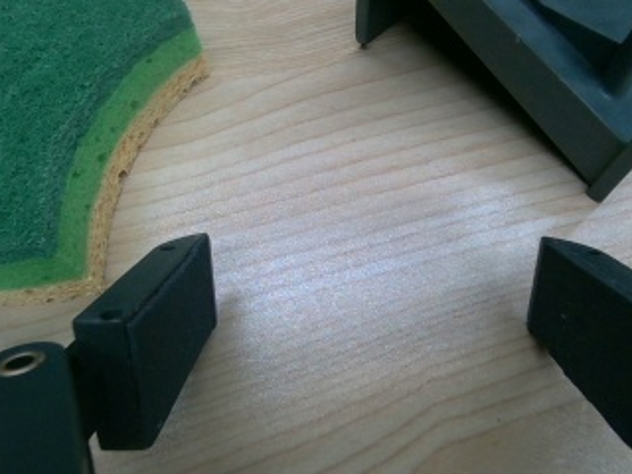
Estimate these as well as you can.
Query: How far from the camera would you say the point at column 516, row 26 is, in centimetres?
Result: 10.8cm or so.
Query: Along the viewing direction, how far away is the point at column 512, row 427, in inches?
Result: Looks like 3.6in.
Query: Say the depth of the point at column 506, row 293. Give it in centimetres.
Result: Roughly 10.5cm.
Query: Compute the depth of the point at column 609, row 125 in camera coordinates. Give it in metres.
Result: The camera is 0.105m from the point at column 609, row 125.
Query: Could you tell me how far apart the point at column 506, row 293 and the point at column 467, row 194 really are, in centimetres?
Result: Straight line: 3.0cm.
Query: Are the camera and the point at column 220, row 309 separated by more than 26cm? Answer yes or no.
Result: No
